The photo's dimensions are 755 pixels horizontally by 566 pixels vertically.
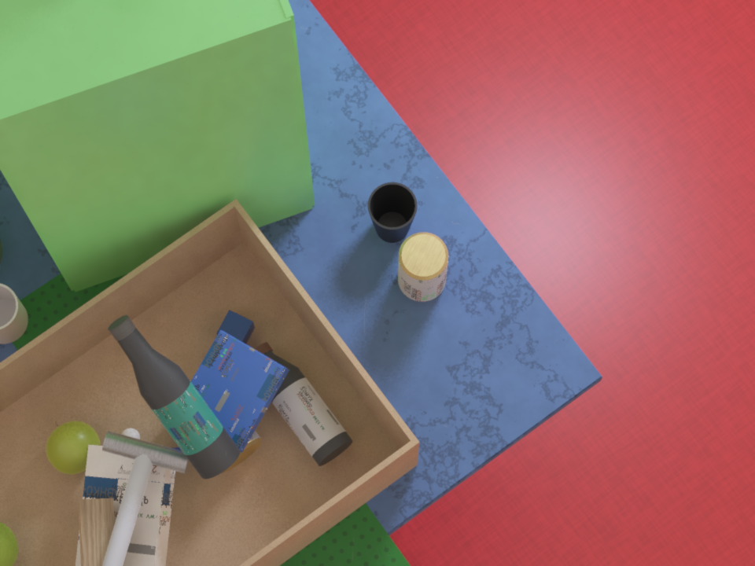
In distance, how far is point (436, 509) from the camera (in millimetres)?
3297

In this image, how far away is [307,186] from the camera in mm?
2699

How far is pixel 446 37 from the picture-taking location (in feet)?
11.516

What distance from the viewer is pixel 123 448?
257.2 centimetres

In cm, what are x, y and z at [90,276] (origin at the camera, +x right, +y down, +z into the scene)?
(-38.8, -0.9, 272.8)

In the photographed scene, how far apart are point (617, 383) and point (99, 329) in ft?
3.332

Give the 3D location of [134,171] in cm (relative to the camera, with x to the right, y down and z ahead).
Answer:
(-29.0, -13.3, 240.6)

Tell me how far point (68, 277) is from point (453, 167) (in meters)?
0.946

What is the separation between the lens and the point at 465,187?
3439 millimetres

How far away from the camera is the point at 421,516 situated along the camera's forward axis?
10.807ft

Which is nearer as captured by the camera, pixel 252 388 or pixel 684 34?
pixel 252 388

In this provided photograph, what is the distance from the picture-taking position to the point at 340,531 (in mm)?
2684

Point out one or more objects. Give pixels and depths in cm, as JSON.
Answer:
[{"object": "box", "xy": [237, 385], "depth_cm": 262.2}, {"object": "bottle", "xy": [177, 403], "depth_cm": 251.0}]

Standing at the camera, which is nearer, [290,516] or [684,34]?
[290,516]

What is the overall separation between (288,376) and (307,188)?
25.4cm

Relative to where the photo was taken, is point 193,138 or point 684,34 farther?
point 684,34

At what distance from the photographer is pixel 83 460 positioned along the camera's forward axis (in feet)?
8.693

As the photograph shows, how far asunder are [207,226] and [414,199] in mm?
285
